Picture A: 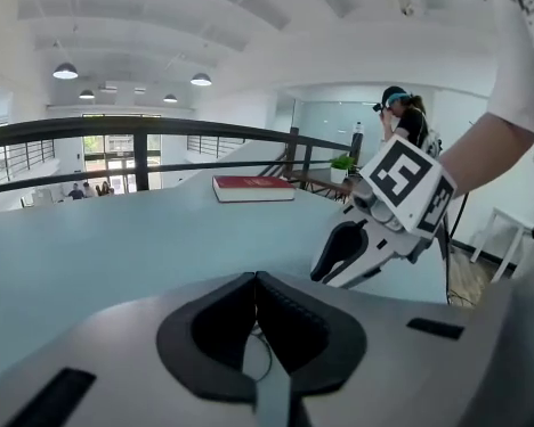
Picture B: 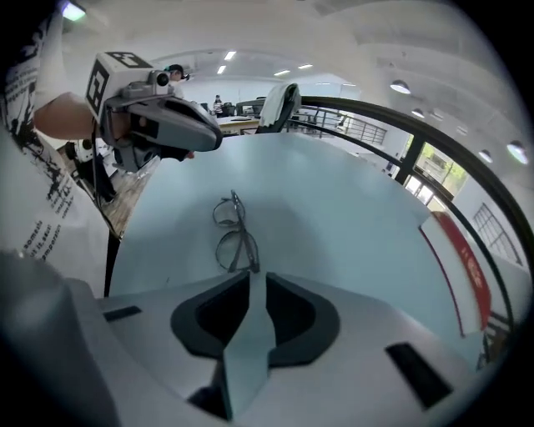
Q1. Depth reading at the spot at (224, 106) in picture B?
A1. 11.2 ft

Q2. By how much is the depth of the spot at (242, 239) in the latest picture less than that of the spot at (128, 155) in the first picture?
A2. 14.9 ft

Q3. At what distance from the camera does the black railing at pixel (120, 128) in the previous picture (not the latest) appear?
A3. 1.6 ft

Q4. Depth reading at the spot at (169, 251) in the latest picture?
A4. 0.5 ft

